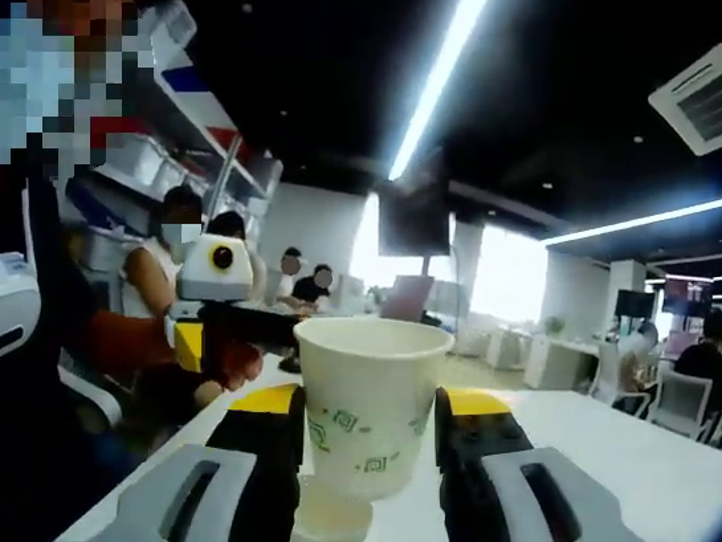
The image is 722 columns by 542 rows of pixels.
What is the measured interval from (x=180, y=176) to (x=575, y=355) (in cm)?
483.9

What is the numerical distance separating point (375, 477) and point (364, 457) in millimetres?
14

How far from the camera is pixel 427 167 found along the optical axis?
92.6cm

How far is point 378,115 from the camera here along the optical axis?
2.712 metres

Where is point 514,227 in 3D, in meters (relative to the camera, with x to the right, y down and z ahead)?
(3.154, -0.880, 5.114)

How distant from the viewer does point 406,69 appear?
6.298ft

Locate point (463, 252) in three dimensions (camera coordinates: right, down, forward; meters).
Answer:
(1.946, -0.347, 5.117)

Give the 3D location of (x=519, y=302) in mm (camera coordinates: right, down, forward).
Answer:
(3237, 674, 5067)

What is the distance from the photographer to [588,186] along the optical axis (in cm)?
270.8

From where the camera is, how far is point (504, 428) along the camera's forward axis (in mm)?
71

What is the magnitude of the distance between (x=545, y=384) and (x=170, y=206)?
14.106 feet

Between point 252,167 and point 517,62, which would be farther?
point 252,167

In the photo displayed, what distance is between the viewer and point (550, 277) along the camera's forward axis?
16.789 feet

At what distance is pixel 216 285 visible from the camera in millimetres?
248

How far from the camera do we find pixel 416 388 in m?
0.092

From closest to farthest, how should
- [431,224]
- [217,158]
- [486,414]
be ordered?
[486,414] < [431,224] < [217,158]

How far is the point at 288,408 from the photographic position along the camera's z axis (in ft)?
0.288

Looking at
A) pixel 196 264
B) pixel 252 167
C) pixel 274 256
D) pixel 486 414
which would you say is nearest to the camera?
pixel 486 414

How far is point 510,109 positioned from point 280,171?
2.864 metres

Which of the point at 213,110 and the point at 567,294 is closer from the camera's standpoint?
the point at 213,110

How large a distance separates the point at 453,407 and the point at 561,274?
6.698m

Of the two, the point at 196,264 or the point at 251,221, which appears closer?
the point at 196,264

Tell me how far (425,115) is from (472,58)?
2.279 ft
